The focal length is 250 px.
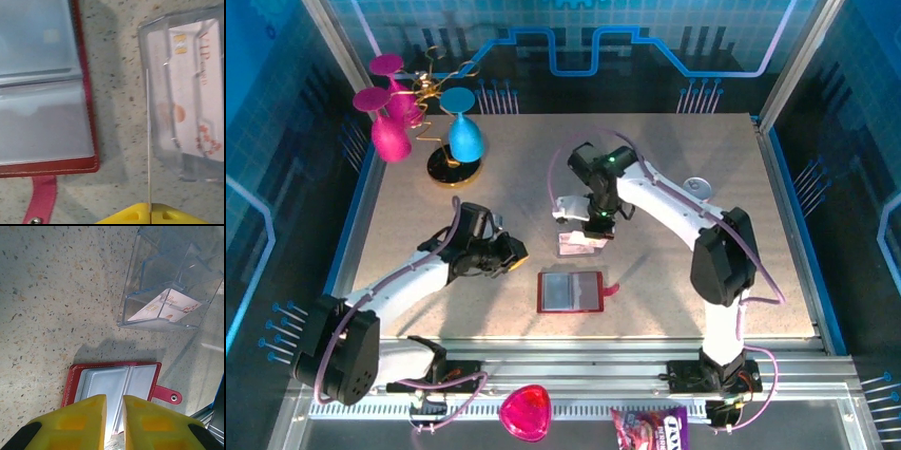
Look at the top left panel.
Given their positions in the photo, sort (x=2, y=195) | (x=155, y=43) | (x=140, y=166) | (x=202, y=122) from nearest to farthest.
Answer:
(x=202, y=122), (x=155, y=43), (x=140, y=166), (x=2, y=195)

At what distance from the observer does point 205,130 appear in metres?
0.16

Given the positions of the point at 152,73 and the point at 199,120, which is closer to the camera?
the point at 199,120

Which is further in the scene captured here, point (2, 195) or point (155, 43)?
point (2, 195)

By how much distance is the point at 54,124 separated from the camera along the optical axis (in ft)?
0.66

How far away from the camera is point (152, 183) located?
0.21 meters

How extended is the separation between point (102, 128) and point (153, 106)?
0.149ft

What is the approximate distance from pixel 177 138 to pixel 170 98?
0.03m

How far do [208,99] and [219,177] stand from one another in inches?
2.03

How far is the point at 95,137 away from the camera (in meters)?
0.20

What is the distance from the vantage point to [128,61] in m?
0.19

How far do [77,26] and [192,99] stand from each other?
97 mm

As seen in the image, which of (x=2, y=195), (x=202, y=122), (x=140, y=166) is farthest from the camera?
(x=2, y=195)

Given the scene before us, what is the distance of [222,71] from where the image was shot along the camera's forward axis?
0.14 meters

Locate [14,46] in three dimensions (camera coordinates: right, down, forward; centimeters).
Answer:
(-6.7, -4.5, 18.9)

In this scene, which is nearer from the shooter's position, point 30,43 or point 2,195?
point 30,43

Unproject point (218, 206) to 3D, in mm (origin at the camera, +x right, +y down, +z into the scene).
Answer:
(92, 81, 204)

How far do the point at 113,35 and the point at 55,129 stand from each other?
8.3 centimetres

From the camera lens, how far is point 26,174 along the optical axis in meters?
0.22

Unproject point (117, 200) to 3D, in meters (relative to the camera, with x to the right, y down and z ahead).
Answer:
(0.005, 0.077, 0.219)

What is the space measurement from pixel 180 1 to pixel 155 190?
0.15m

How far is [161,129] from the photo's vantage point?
0.618 feet

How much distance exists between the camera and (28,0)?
0.18 m
